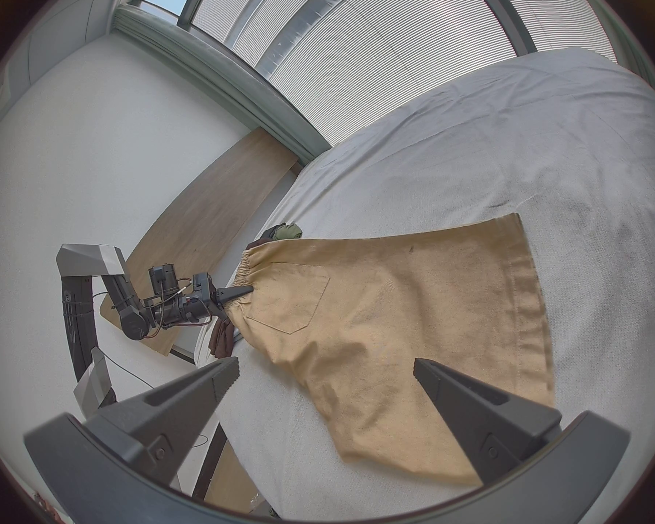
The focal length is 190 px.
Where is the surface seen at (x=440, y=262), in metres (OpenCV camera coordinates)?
(0.130, 0.000, 0.199)

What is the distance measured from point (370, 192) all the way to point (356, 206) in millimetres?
45

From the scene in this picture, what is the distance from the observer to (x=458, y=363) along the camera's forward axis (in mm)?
130

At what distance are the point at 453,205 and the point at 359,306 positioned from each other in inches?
7.80

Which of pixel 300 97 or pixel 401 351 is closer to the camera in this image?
pixel 401 351

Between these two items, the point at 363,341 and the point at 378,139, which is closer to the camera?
the point at 363,341

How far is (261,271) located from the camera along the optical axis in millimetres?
371

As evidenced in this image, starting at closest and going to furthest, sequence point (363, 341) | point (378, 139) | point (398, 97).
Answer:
1. point (363, 341)
2. point (378, 139)
3. point (398, 97)

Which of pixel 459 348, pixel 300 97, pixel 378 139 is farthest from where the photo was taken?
pixel 300 97

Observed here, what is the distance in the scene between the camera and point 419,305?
0.191 metres

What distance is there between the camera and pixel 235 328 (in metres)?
0.459

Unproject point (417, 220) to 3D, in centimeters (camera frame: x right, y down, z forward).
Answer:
(13.9, -6.5, 27.3)

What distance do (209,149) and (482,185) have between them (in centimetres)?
136.8

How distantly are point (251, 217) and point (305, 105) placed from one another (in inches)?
33.67

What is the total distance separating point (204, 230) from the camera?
2.860 feet

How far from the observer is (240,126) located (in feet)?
3.741

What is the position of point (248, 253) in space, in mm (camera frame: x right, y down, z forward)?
(-166, -17, 379)

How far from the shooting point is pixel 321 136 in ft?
3.950

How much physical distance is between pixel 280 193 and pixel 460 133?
3.620 ft

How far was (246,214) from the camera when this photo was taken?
1.036 m

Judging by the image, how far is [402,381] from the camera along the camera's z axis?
0.455 feet

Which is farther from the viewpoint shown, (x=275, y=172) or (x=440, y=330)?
(x=275, y=172)

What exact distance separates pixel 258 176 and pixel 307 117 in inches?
21.82
